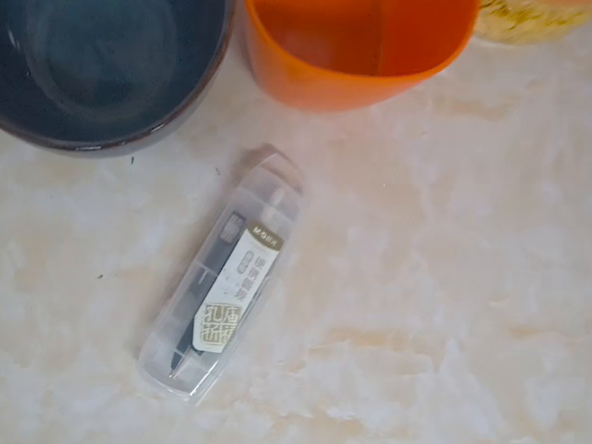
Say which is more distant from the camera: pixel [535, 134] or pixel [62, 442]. pixel [535, 134]
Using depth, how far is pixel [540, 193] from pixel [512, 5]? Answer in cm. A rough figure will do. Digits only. 11
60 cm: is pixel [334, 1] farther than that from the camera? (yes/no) no
